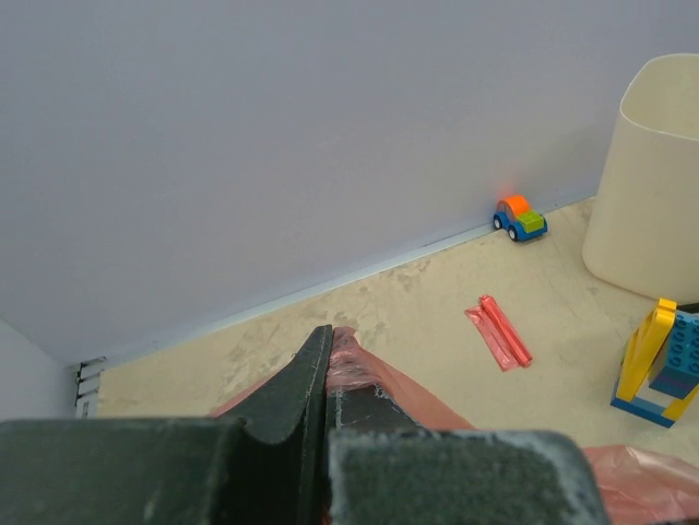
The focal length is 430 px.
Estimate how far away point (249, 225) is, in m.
0.635
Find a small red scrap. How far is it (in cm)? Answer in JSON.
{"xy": [500, 338], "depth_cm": 61.1}
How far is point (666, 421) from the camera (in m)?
0.495
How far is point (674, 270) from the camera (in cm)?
56.0
